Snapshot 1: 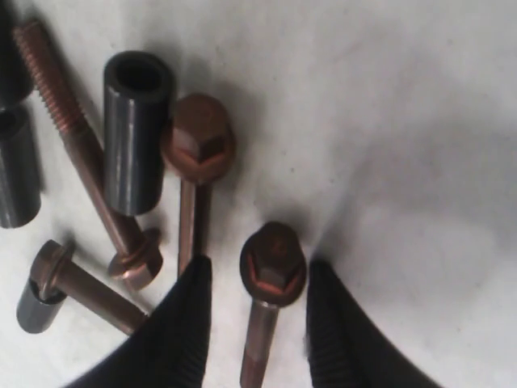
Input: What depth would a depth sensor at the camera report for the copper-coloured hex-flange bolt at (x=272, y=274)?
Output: 105 mm
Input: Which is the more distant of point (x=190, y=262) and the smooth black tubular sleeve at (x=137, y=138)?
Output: point (x=190, y=262)
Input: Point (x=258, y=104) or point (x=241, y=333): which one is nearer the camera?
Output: point (x=258, y=104)
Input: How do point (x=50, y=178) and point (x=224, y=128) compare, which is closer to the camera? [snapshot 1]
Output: point (x=224, y=128)
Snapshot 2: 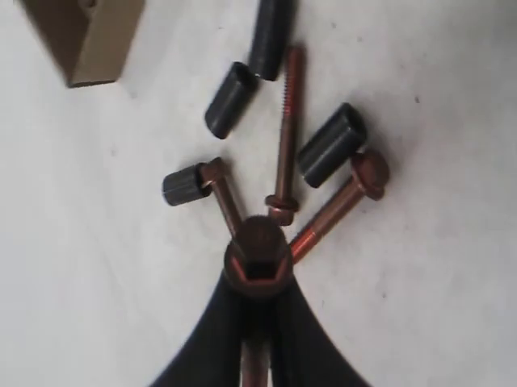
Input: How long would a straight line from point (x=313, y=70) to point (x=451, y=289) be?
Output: 118 mm
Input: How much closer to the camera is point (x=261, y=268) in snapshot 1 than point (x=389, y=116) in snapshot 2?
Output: 75 mm
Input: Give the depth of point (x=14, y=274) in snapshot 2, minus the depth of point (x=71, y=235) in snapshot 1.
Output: 309 mm
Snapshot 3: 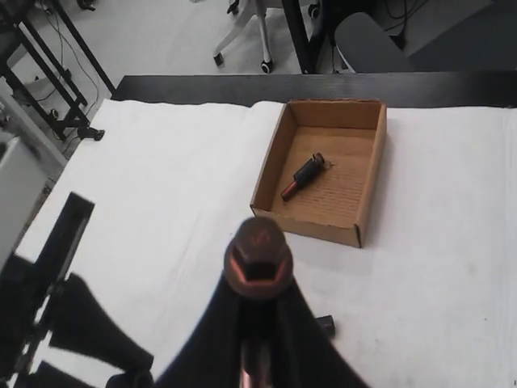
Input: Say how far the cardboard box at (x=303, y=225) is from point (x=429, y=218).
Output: 141 mm
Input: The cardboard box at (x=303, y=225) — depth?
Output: 483 mm
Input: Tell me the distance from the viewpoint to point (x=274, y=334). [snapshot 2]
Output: 102 mm
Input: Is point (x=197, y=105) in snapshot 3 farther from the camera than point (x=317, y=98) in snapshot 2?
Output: yes
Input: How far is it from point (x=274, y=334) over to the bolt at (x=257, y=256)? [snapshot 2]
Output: 20 mm
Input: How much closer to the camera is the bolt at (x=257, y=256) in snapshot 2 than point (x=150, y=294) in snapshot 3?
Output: 434 mm
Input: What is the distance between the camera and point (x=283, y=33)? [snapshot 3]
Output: 2007 mm
